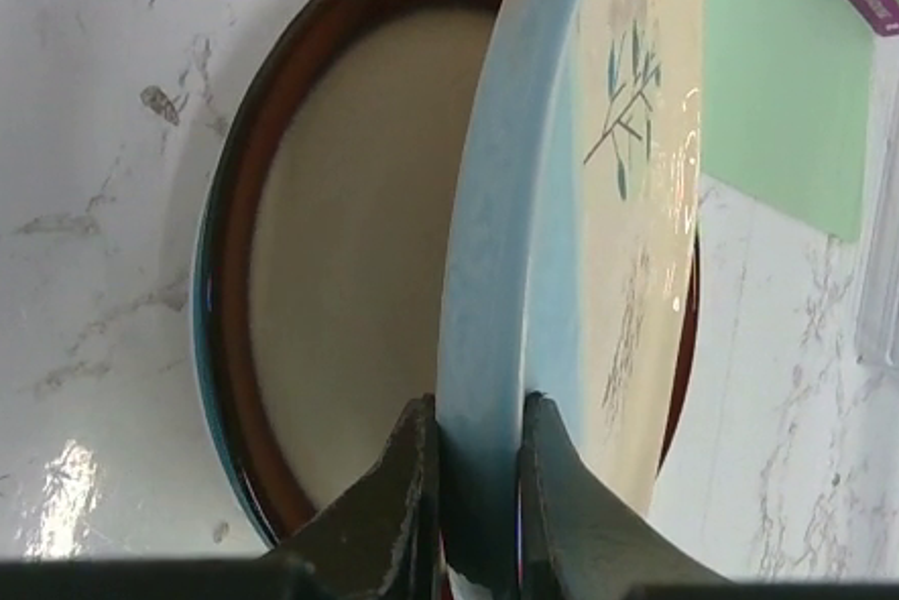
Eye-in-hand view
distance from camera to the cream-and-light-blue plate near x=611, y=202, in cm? Its depth is about 20.7 centimeters.
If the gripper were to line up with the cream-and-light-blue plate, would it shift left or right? Right, judging by the image.
